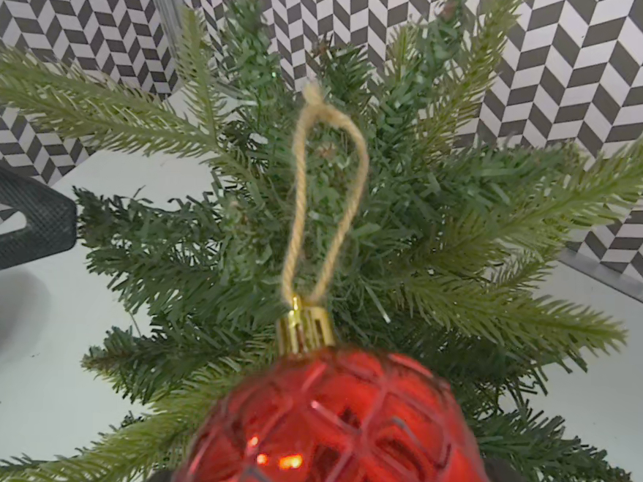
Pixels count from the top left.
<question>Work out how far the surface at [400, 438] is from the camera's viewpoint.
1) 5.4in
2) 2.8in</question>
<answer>2) 2.8in</answer>
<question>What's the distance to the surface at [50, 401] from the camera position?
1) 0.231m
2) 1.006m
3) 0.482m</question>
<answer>3) 0.482m</answer>
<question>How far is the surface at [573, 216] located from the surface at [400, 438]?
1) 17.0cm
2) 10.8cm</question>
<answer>2) 10.8cm</answer>
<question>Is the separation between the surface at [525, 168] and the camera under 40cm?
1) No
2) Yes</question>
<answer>2) Yes</answer>
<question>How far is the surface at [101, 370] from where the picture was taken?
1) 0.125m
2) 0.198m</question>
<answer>2) 0.198m</answer>
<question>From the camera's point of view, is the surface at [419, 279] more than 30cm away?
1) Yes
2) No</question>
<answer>2) No</answer>
